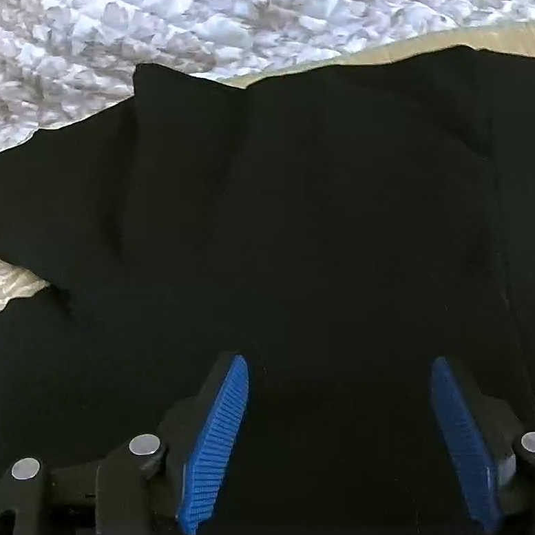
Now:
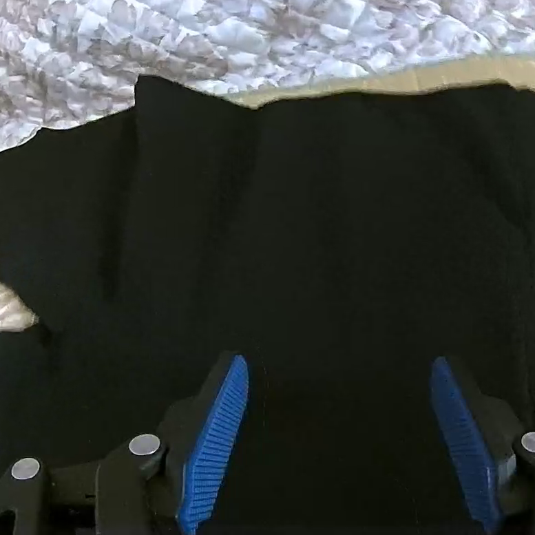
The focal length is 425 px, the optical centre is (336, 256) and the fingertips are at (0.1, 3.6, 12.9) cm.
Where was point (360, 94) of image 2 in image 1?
[338, 67]
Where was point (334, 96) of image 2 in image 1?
[316, 71]
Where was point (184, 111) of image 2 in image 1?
[179, 95]
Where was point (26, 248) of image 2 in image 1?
[28, 238]
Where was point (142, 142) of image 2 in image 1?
[140, 126]
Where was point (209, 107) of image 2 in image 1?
[202, 90]
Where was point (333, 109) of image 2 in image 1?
[314, 81]
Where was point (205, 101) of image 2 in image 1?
[198, 84]
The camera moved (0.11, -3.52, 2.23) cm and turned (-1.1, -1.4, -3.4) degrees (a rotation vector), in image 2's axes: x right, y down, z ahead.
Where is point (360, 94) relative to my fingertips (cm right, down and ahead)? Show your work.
Same point in image 1: (338, 67)
Lens distortion: too large to triangulate
Depth by eye ~ 24.3 cm
Right of the camera ~ 1.5 cm
Down from the camera ~ -9.8 cm
From the fingertips = (right, down, depth) - fingertips = (1.5, -9.8, 24.3) - (0.1, 3.6, 12.9) = (1.4, -13.4, 11.4) cm
Would closing now pinch that exact spot? no
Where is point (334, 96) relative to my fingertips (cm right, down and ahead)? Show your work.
Same point in image 1: (316, 71)
Lens distortion: too large to triangulate
Depth by eye ~ 24.6 cm
Right of the camera ~ -0.1 cm
Down from the camera ~ -9.7 cm
From the fingertips = (right, down, depth) - fingertips = (-0.1, -9.7, 24.6) - (0.1, 3.6, 12.9) = (-0.2, -13.3, 11.7) cm
Would closing now pinch that exact spot? no
